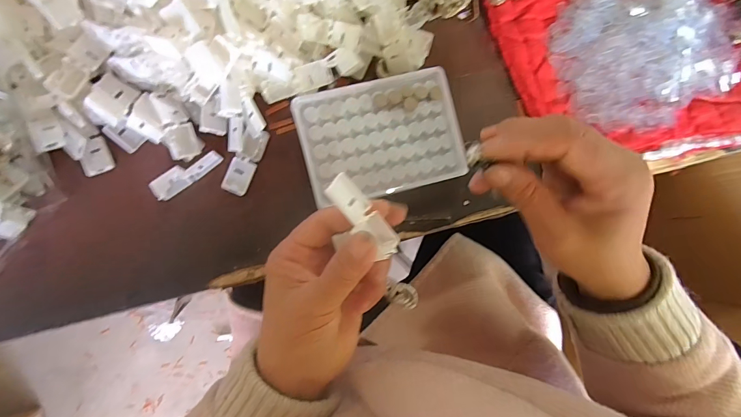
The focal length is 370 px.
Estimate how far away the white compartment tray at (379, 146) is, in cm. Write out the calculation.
Edge pixels: (304, 155), (457, 119)
Actual size ≈ 13.1 cm
Size in the image = √((457 − 304)² + (155 − 119)²) = 157 px
Depth = focal length × actual size ÷ size in the image = 370 × 13.1 ÷ 157 = 30.9 cm
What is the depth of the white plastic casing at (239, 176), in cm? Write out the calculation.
Edge pixels: (247, 158), (232, 193)
Actual size ≈ 3.2 cm
Size in the image = √((247 − 232)² + (193 − 158)²) = 38 px
Depth = focal length × actual size ÷ size in the image = 370 × 3.2 ÷ 38 = 31.2 cm
